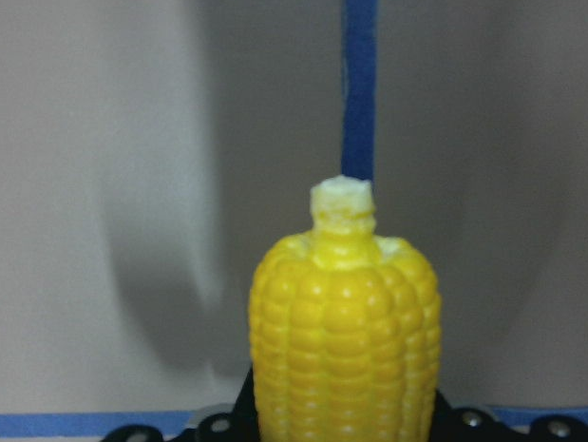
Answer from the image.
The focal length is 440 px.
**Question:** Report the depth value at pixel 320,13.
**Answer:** I'd say 5.1 in.

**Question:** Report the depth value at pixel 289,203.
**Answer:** I'd say 5.8 in.

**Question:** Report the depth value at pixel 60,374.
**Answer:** I'd say 6.7 in.

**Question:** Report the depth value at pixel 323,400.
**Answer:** I'd say 4.2 in.

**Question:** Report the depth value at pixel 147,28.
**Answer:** I'd say 5.2 in.

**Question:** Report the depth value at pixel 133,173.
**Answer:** I'd say 5.6 in.

